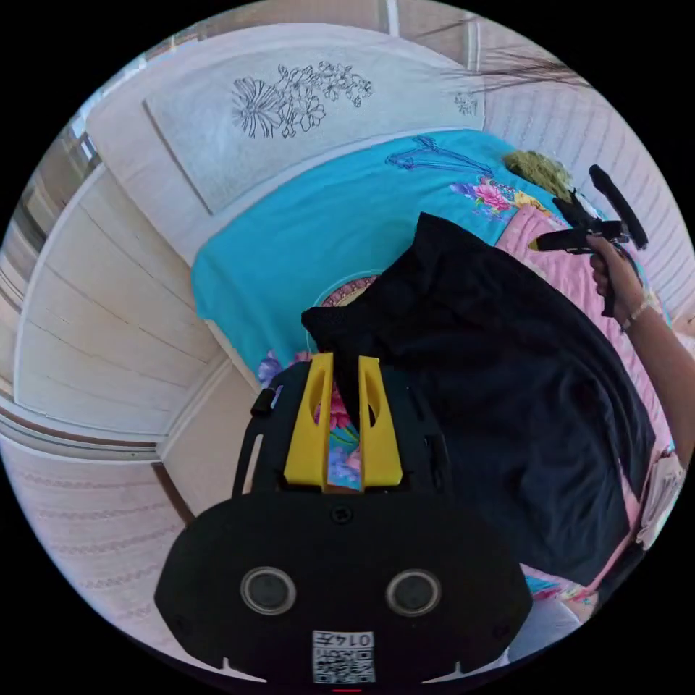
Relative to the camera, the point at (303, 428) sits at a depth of 3.0 inches.
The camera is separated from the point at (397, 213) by 13.1 inches.
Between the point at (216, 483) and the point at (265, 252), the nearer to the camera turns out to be the point at (265, 252).
